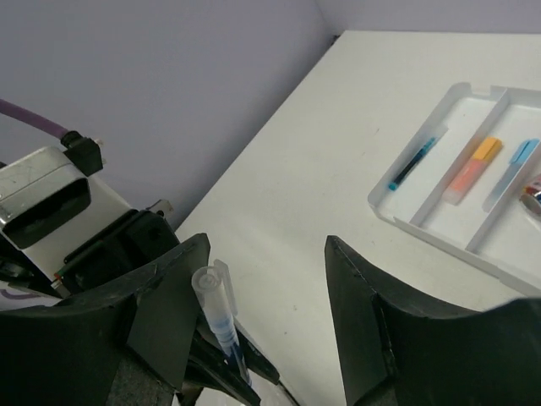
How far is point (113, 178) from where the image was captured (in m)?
0.71

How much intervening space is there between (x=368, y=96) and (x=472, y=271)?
0.42 metres

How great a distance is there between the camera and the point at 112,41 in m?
0.61

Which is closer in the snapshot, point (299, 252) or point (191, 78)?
point (299, 252)

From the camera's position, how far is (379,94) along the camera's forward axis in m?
0.68

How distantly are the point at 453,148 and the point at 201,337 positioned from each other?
0.49 m

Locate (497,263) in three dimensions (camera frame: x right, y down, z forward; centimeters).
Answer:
(27.2, 7.8, 40.6)

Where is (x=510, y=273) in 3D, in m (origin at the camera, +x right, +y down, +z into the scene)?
(0.257, 0.081, 0.363)

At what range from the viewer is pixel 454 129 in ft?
1.77

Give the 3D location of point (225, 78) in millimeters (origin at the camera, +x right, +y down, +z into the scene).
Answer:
(-124, -287, 778)

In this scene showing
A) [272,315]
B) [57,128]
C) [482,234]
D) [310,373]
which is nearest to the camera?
[57,128]

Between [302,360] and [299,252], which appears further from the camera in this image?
[299,252]

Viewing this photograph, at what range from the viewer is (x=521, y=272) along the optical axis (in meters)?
0.39

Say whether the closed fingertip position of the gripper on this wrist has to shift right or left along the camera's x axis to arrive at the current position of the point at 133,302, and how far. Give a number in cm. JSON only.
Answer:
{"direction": "left", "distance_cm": 2.8}

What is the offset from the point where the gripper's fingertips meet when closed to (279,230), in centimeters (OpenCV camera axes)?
(0.8, 3.7, 47.7)

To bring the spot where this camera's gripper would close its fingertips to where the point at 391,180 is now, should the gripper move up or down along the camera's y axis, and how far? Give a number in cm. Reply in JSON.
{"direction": "up", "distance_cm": 5.2}

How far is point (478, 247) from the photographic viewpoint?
42.7 cm

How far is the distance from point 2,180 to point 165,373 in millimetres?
129

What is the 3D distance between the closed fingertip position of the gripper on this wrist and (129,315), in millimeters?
81

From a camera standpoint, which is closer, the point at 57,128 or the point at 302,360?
the point at 57,128

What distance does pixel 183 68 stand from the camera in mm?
710

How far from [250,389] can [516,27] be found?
2.301 feet

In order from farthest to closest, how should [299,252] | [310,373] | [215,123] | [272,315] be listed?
[215,123] > [299,252] > [272,315] > [310,373]

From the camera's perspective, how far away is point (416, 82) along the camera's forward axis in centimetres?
64.1

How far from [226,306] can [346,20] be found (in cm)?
87.9

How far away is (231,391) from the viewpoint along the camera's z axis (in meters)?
0.19

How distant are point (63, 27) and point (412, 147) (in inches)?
24.62
